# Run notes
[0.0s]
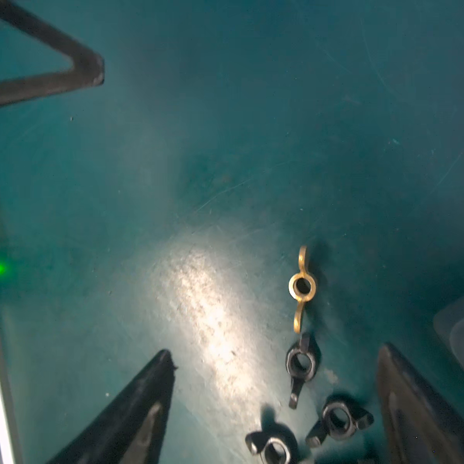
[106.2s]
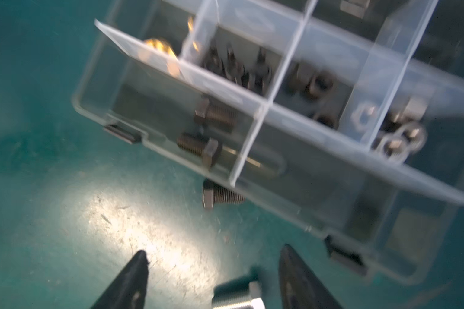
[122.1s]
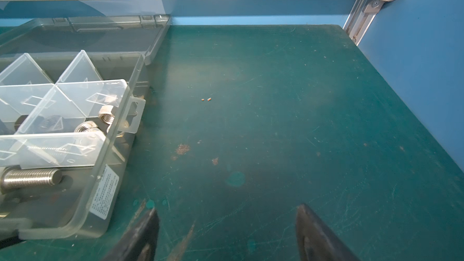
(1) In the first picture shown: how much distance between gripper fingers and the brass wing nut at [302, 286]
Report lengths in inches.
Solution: 3.2 inches.
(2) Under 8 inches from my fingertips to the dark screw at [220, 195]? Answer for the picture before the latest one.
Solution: Yes.
